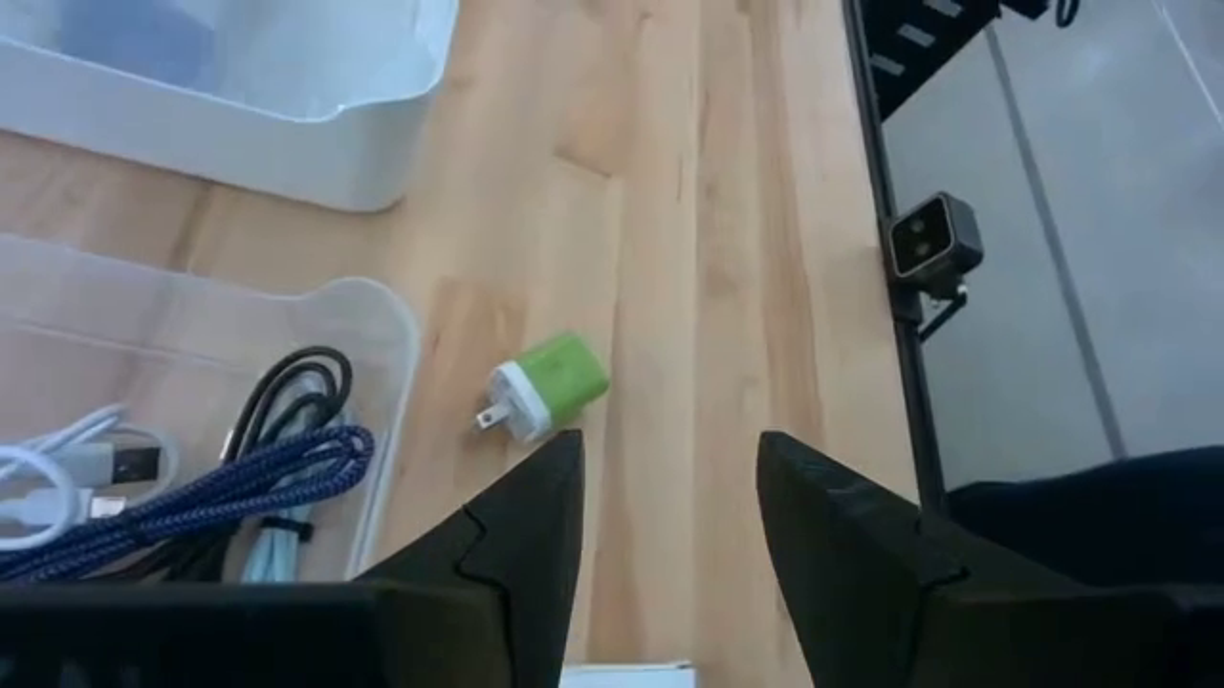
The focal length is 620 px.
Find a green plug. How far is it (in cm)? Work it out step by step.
Location: (546, 388)
Edge pixels: (486, 429), (592, 350)
Span in the image = sqrt((592 - 486)**2 + (429 - 350)**2) = 132 px
Actual span ~ 5.5 cm
Distance from the camera = focal length * actual span / span in the image = 620 * 5.5 / 132 = 25.8 cm
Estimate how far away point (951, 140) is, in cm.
207.9
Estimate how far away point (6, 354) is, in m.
0.205
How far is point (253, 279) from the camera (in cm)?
24.7
